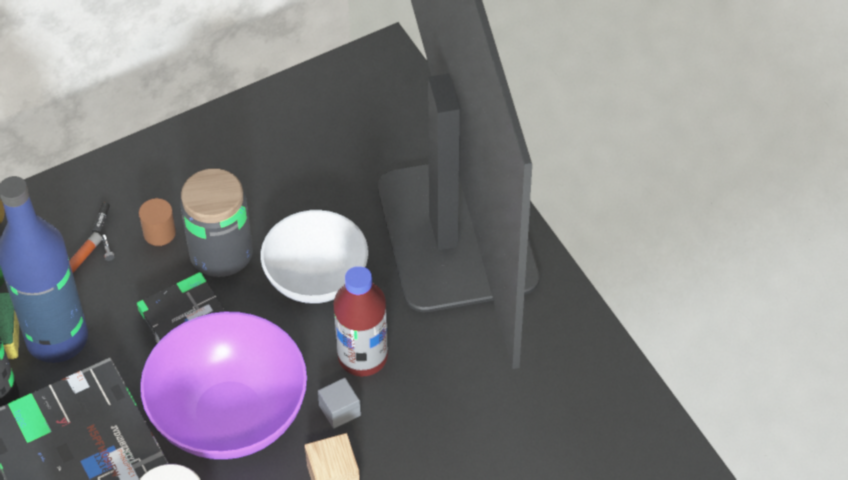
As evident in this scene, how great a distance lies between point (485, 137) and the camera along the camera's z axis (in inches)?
80.86

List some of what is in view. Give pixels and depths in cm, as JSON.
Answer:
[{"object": "bowl", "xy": [224, 385], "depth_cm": 230.7}, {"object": "monitor", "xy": [485, 169], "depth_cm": 209.2}]

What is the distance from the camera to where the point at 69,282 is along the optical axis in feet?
7.357

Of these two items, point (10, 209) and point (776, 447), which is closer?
point (10, 209)

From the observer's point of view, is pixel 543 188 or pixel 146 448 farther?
pixel 543 188

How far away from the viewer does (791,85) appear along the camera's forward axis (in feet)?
11.859

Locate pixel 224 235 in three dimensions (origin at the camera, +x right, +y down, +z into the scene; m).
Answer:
(-0.240, -0.005, 2.329)

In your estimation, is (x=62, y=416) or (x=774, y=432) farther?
(x=774, y=432)

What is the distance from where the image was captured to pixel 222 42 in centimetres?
277.6

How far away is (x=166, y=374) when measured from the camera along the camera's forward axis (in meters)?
2.283

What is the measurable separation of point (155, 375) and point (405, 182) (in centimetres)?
42.6

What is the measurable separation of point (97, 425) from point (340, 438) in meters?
0.279

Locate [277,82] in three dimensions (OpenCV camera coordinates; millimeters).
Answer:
(-196, -210, 2586)

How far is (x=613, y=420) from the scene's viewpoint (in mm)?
2281

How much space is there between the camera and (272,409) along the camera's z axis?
2.284 m

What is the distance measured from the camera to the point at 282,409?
2.273 meters

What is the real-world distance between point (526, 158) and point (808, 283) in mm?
1615

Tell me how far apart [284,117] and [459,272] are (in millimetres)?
343
